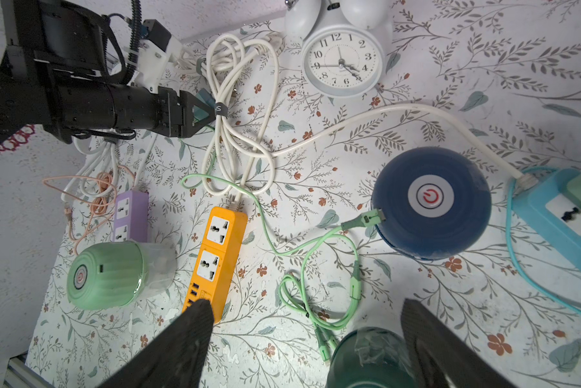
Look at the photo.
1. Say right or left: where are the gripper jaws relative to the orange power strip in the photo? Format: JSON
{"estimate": "right"}
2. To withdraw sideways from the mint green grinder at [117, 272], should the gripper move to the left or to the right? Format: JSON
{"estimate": "right"}
